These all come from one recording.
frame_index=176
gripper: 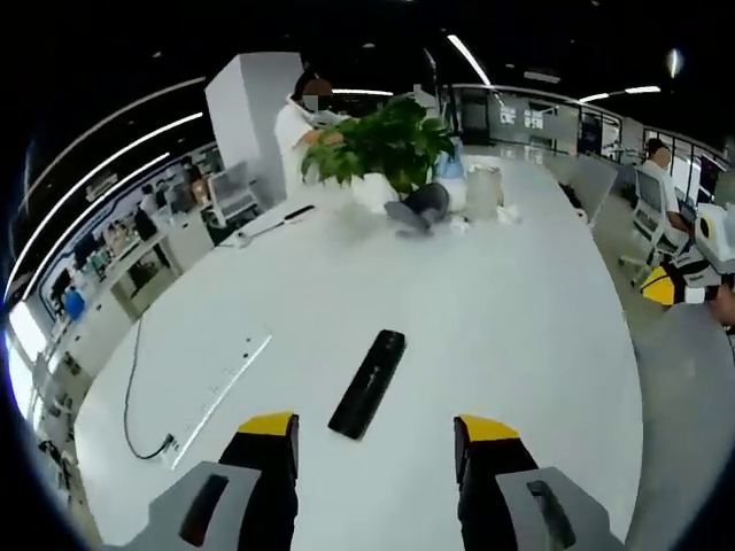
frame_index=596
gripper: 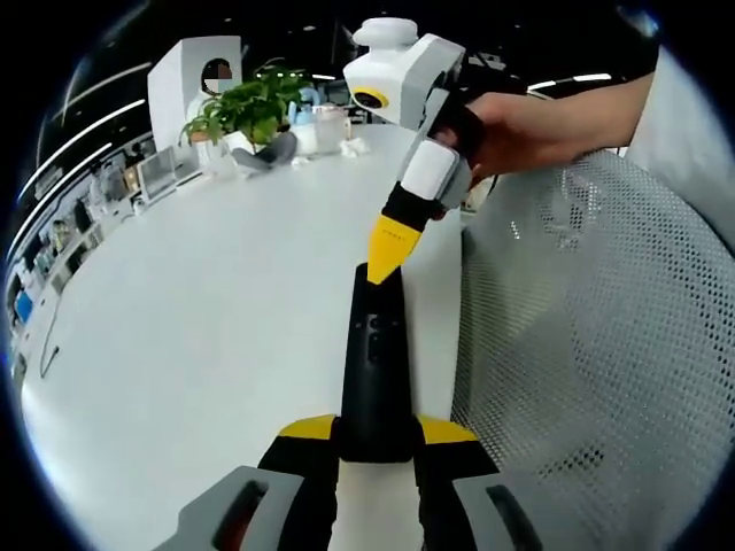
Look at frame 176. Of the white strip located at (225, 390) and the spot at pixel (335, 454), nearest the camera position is the spot at pixel (335, 454).
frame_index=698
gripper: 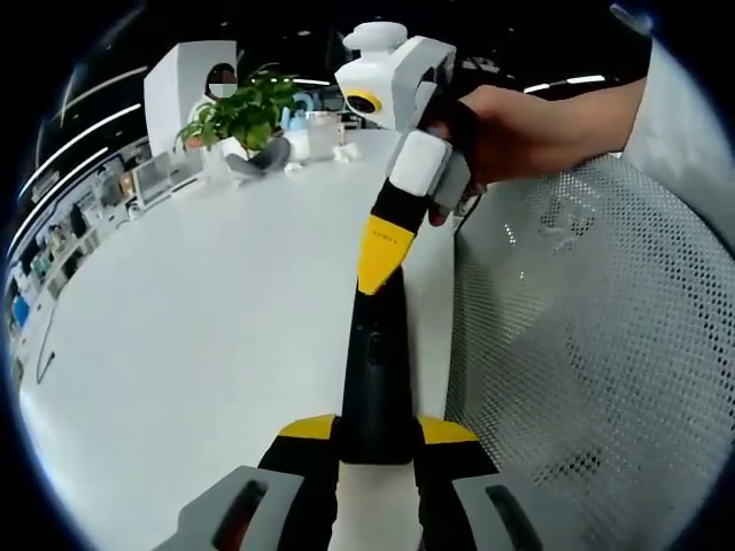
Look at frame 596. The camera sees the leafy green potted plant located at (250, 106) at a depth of 40.5 cm.
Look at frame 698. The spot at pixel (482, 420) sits 13.4 cm from the camera.
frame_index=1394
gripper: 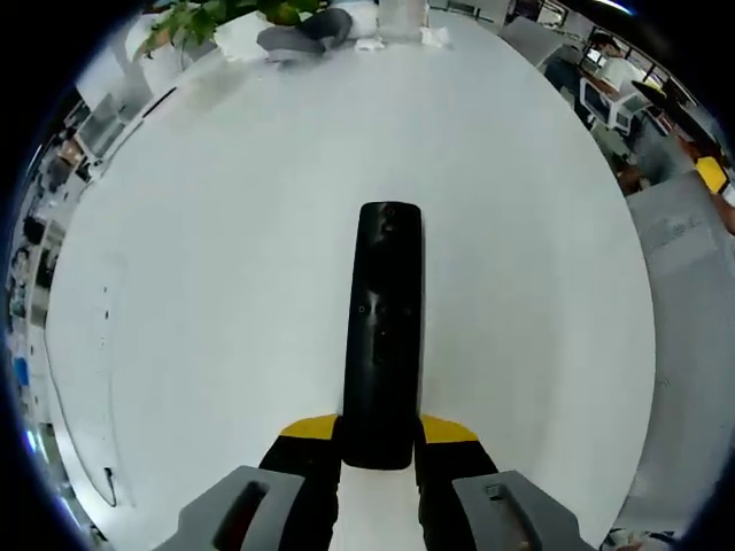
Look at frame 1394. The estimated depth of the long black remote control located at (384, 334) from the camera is 11.2 cm.
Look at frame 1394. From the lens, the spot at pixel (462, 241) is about 14.6 cm away.
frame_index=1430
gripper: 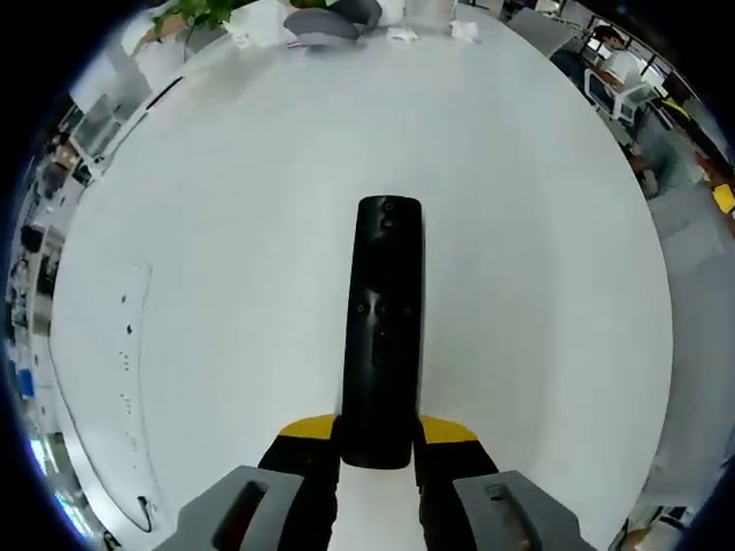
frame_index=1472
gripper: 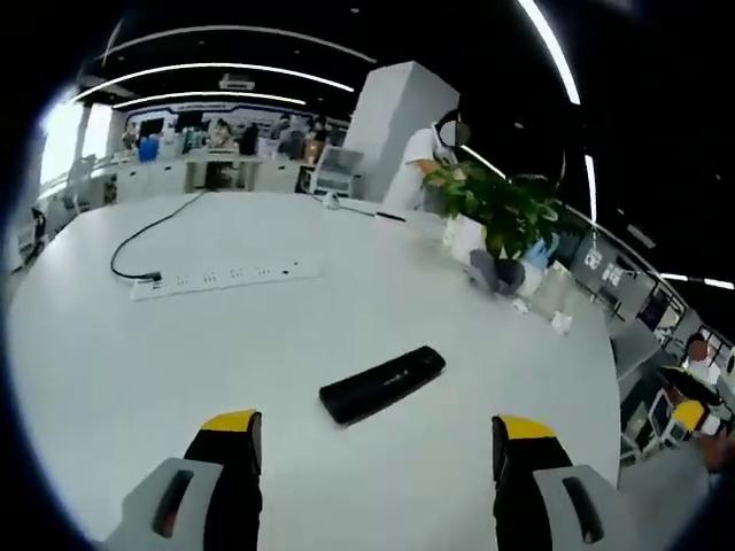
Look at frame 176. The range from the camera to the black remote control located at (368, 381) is 27.2 cm.
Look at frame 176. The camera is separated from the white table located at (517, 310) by 32.2 cm.
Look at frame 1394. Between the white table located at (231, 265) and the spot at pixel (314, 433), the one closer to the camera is the spot at pixel (314, 433).
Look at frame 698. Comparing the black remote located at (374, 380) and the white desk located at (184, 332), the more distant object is the white desk.
